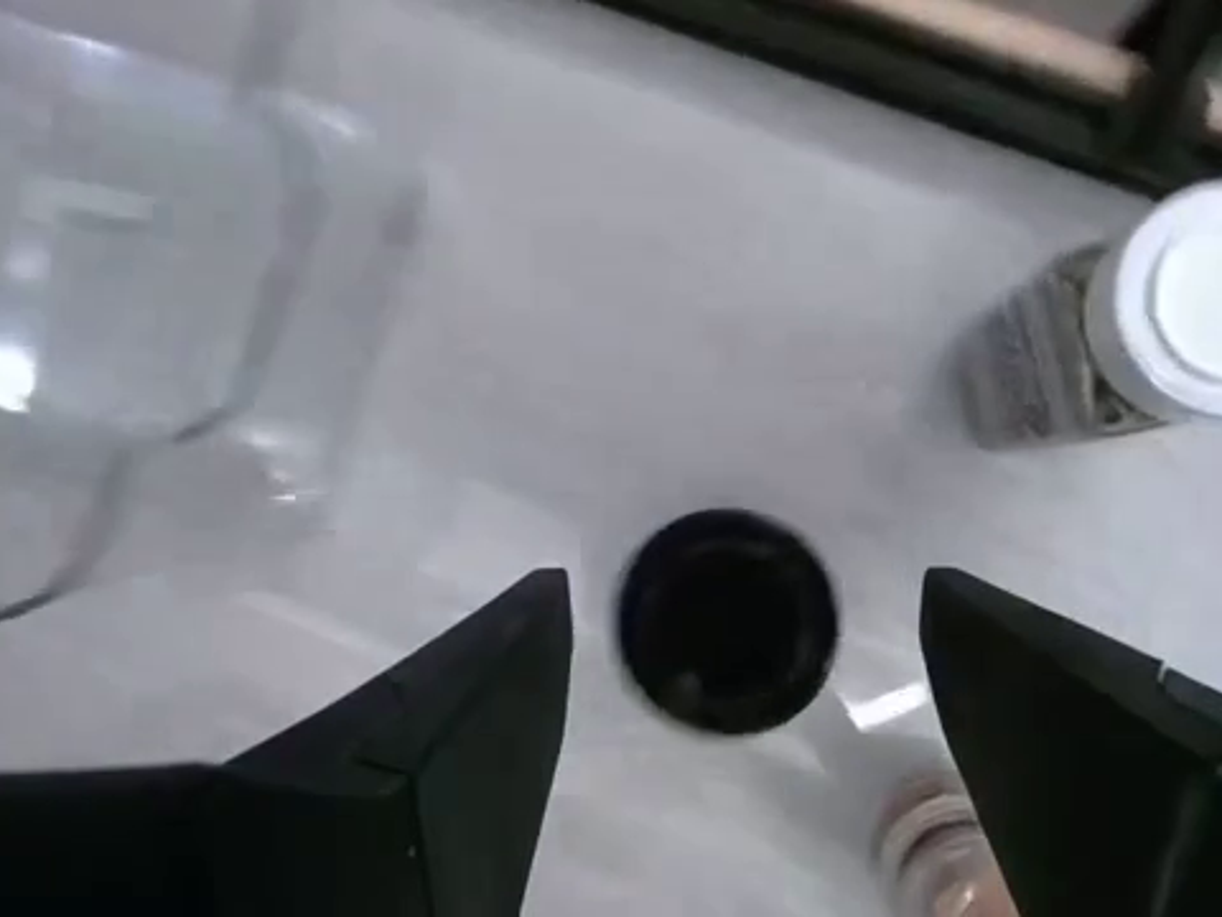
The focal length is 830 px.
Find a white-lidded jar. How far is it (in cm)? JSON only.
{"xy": [1185, 322], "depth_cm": 15.3}
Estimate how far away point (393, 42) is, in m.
0.27
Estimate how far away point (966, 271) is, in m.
0.26
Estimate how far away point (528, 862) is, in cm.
8.8
